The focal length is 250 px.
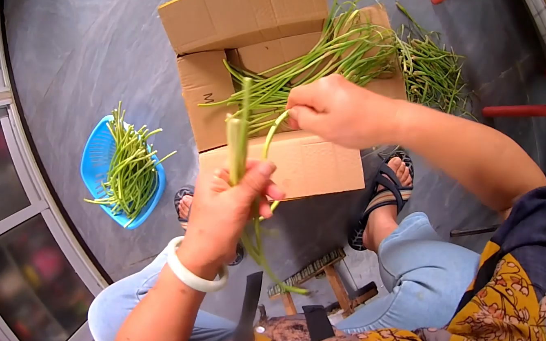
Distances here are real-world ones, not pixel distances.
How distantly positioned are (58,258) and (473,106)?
1484 millimetres

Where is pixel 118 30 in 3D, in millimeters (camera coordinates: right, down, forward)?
(-455, -434, 564)

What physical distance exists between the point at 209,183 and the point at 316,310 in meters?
0.207

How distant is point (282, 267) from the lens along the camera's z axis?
0.696 meters

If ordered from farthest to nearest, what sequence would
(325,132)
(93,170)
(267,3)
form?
(93,170) → (267,3) → (325,132)

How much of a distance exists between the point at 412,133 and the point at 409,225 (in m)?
0.229

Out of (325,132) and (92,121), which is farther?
(92,121)

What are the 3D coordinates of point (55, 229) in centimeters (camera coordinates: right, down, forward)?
(-86.9, 24.4, 70.9)

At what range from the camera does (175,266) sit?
0.224m

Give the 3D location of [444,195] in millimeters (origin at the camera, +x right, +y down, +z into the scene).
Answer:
(477, 67, 570)

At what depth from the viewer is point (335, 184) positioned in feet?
1.520

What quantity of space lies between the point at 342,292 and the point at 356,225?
7.00 inches

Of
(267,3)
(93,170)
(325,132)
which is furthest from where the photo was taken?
(93,170)

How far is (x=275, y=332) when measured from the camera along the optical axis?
0.272 meters

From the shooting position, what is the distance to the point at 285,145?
1.622 feet

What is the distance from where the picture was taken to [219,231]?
0.753 ft

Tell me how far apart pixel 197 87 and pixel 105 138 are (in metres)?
0.368

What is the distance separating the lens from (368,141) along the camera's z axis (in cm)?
22.7

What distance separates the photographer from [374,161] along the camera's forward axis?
578 mm

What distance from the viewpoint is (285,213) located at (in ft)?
2.127

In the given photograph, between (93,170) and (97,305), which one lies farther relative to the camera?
(93,170)

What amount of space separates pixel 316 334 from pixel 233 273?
0.549 meters

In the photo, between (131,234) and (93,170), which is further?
(131,234)
